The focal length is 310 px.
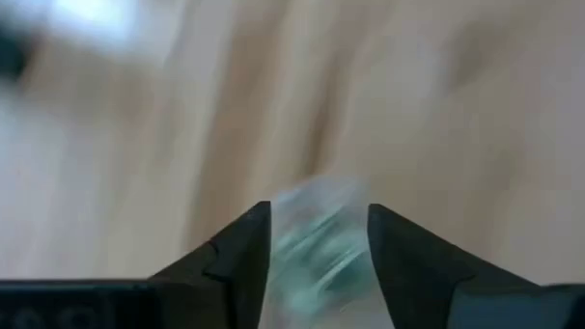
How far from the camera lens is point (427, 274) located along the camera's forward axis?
68 mm

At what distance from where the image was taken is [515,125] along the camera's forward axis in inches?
6.59

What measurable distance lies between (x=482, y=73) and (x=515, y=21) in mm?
32

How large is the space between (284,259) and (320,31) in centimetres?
15.0

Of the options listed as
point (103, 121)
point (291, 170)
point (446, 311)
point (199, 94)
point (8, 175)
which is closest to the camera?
point (446, 311)

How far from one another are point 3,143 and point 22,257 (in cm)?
10.6

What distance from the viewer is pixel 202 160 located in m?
0.226

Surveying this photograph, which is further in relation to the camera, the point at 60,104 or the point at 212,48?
the point at 60,104

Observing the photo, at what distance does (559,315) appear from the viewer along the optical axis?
38 millimetres

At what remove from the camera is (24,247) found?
27.7cm

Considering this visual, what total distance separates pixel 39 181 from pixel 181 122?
15.4 cm

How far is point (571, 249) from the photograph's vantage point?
15.8cm

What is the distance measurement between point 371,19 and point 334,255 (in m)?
0.148

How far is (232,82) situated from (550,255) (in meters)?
0.215

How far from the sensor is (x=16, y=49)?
258mm

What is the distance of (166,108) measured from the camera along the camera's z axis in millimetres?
236

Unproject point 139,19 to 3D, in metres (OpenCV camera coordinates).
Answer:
(-0.120, -0.114, 0.245)

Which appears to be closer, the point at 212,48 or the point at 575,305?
the point at 575,305

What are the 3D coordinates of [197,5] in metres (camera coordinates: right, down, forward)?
(-0.070, -0.117, 0.230)

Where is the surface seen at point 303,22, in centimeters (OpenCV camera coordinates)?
(0.7, -9.4, 20.6)

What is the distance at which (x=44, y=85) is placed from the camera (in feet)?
0.898

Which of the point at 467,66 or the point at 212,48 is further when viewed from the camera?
the point at 212,48

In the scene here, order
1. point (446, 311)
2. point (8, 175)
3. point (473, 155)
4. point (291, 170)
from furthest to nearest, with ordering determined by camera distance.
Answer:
point (8, 175), point (291, 170), point (473, 155), point (446, 311)
